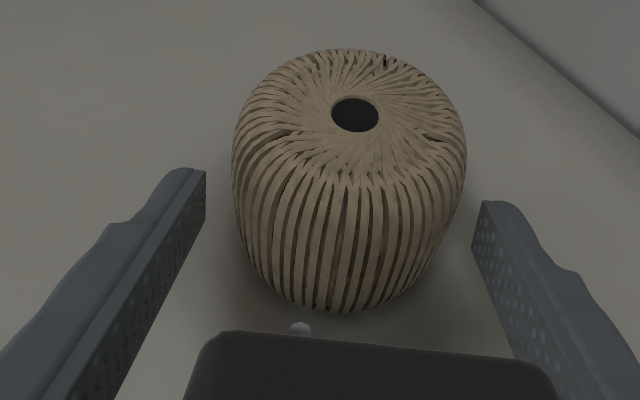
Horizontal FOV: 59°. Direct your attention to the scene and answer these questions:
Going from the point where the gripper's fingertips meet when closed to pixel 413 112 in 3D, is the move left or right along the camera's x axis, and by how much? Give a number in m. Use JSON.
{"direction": "right", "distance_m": 0.021}

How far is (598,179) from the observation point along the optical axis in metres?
0.249

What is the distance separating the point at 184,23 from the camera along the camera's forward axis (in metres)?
0.292

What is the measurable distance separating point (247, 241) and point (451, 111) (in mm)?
77

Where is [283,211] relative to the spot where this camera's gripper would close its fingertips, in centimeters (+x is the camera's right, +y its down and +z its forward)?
(-1.6, 0.0, -1.3)

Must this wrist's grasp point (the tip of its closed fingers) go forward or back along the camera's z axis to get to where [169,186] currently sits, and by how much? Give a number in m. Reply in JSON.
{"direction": "back", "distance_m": 0.018}

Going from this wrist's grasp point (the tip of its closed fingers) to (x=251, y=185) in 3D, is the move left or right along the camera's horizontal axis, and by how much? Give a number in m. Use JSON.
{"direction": "left", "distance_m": 0.026}

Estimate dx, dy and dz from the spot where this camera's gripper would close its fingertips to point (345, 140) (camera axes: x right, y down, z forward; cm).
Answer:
(0.1, -2.0, -1.0)

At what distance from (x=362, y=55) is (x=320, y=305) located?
0.273 feet

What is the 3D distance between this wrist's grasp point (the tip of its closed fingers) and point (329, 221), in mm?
18

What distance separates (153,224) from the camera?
13.0 cm

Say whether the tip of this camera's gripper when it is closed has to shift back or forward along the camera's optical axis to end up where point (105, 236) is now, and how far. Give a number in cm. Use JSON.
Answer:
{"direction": "back", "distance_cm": 4.4}

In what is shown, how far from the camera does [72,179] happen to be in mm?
232

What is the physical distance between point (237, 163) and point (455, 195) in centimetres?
6.5

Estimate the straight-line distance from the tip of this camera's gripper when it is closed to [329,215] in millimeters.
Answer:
18

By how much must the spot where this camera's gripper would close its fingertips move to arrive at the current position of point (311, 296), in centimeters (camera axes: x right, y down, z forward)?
(-0.9, 2.9, 1.5)

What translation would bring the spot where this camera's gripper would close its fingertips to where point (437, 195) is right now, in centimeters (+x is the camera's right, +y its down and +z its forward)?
(2.6, -0.4, -1.2)

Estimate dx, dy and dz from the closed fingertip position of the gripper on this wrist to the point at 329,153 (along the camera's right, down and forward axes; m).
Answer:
(-0.004, -0.016, -0.013)

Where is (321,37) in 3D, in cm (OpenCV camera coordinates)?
(0.1, -8.5, 29.2)

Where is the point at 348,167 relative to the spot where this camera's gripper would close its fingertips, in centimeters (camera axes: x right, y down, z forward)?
(0.1, -1.2, -1.6)
